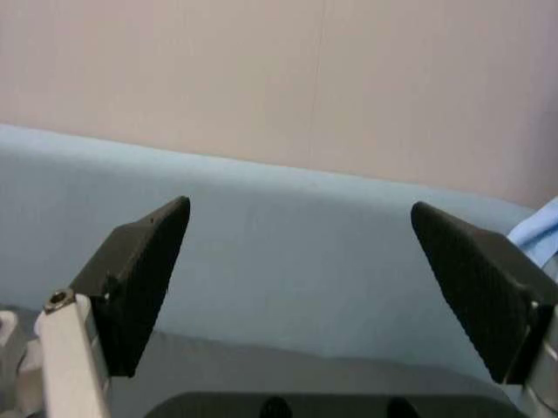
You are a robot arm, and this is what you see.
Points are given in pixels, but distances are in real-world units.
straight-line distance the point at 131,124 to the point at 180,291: 0.364 m
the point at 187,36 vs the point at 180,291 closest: The point at 187,36
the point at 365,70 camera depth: 0.698 m
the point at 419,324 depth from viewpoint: 0.790 m
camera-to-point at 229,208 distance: 0.751 m
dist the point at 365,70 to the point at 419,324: 0.541 m
